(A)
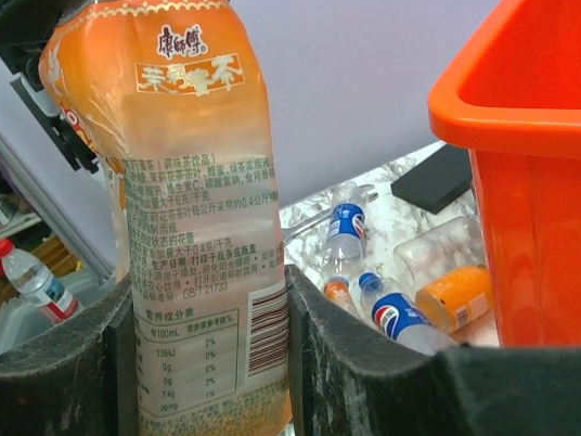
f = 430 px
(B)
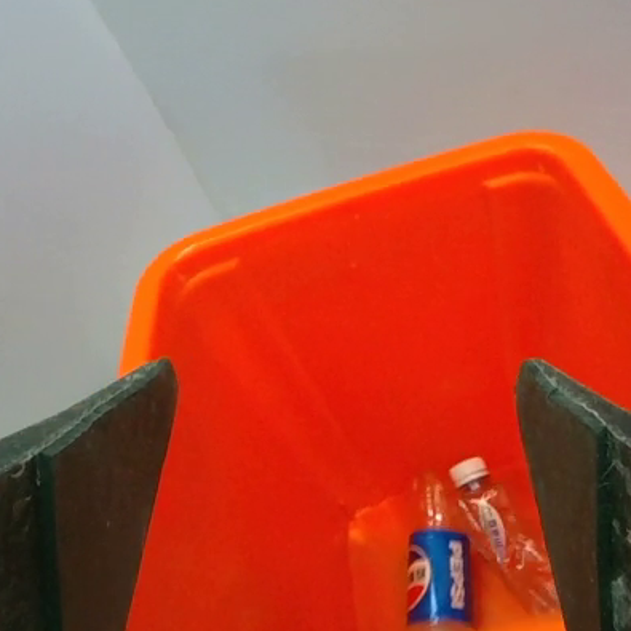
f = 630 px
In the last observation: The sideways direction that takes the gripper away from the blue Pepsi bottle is left.
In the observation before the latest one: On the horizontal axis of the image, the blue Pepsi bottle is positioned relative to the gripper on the right.
